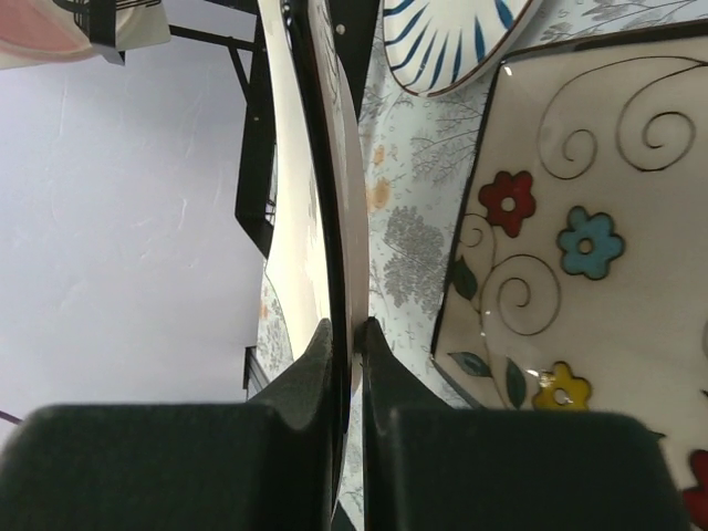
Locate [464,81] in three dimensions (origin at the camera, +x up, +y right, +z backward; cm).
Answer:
(12.6, 7.3, -28.7)

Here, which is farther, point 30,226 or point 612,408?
point 30,226

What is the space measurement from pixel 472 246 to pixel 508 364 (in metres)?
0.08

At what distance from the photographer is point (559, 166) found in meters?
0.23

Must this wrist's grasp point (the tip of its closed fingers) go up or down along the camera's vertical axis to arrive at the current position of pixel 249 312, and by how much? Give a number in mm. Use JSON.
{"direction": "down", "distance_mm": 66}

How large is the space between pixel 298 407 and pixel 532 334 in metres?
0.20

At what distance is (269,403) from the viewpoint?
2.99 inches

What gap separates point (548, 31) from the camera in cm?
24.9

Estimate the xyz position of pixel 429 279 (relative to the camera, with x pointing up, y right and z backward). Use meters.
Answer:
(-0.007, 0.060, -0.349)

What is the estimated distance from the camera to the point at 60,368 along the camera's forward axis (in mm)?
757

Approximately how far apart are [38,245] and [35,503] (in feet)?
2.73

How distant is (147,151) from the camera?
2.395 ft

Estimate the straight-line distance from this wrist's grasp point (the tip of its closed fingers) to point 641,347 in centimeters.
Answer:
13.8

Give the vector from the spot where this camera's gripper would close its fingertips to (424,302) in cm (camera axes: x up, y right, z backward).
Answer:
(-0.7, 5.8, -20.5)

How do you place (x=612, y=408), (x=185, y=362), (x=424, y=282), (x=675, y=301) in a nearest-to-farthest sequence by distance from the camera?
1. (x=675, y=301)
2. (x=612, y=408)
3. (x=424, y=282)
4. (x=185, y=362)

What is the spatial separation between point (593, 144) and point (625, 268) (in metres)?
0.06

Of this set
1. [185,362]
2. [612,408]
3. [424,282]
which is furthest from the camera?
[185,362]

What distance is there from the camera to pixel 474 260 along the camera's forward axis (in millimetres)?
281

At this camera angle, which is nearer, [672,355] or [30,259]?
[672,355]

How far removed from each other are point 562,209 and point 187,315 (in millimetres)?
746

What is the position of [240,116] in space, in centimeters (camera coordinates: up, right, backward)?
(27.6, -20.4, -77.6)

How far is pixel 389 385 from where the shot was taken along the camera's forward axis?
87 mm

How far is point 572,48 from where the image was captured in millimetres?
216

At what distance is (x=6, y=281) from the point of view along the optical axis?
69.4 centimetres

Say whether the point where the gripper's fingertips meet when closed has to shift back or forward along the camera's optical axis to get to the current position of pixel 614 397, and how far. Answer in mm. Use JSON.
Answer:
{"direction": "forward", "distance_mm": 53}

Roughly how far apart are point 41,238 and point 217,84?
386 millimetres

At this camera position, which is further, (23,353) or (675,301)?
(23,353)
